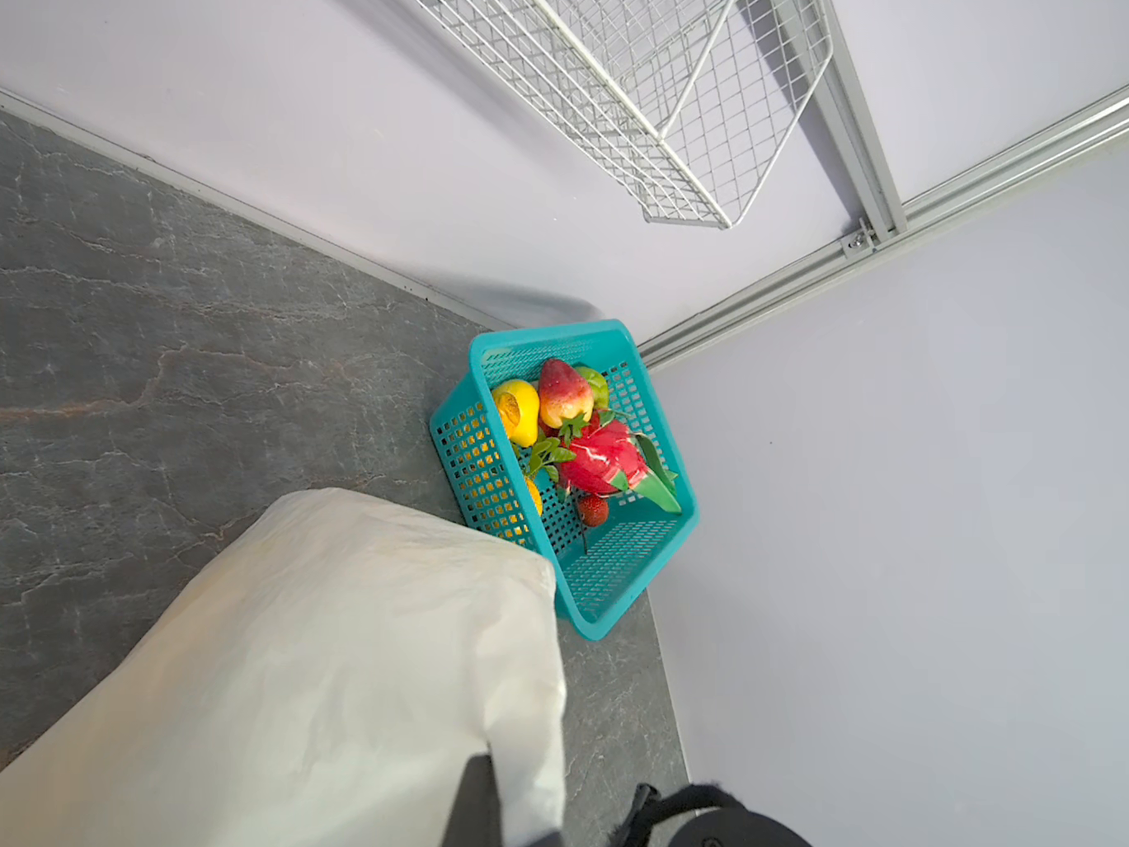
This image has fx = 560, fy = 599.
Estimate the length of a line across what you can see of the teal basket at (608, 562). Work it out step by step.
Physical span: about 26.3 cm
Edge pixels: (510, 331), (622, 615)
Span in pixels = sqrt((622 - 510)^2 + (615 - 331)^2) = 305 px
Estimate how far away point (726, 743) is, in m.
0.762
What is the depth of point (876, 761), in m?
0.655
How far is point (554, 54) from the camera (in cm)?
23.9
